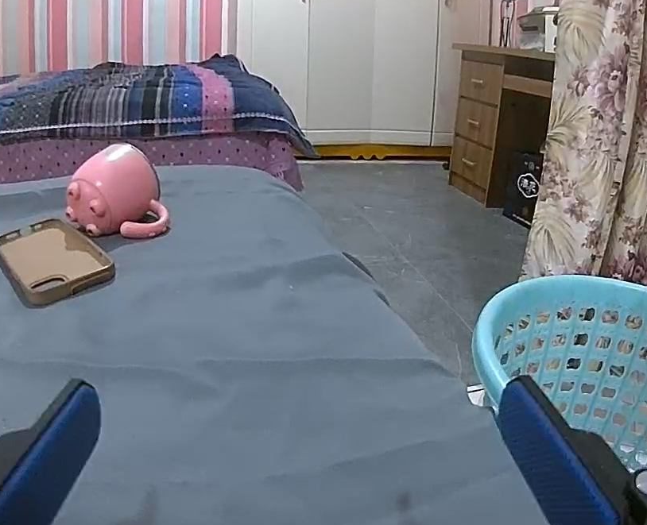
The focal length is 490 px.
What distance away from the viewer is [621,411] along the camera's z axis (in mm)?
377

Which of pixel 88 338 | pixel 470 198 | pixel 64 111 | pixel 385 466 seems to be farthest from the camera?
pixel 470 198

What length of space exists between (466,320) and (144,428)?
1.153 metres

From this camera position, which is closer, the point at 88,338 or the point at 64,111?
the point at 88,338

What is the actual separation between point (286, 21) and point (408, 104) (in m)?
0.883

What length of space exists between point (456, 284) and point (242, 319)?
48.96 inches

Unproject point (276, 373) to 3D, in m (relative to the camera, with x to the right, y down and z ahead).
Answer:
(-0.026, 0.062, 0.266)

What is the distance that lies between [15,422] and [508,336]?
0.326 meters

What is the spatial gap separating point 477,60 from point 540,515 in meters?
2.270

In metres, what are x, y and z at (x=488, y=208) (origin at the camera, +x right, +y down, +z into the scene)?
(0.761, -0.242, 2.159)

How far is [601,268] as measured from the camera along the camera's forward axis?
35.46 inches

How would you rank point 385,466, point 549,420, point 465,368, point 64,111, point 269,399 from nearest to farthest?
point 549,420
point 385,466
point 269,399
point 465,368
point 64,111

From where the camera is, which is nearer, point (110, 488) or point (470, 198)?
point (110, 488)

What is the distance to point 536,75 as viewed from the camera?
1.802 metres

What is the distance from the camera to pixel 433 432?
231mm

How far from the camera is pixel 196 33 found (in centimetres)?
288.2

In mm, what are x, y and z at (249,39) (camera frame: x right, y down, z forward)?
(-394, -1206, 2434)

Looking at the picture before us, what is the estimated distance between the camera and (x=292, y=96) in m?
2.625

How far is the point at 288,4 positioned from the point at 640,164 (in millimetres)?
2185

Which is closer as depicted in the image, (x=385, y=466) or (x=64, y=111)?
(x=385, y=466)

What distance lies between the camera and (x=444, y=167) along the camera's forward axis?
2.779 meters

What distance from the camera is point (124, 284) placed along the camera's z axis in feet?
1.116

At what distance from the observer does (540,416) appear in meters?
0.093
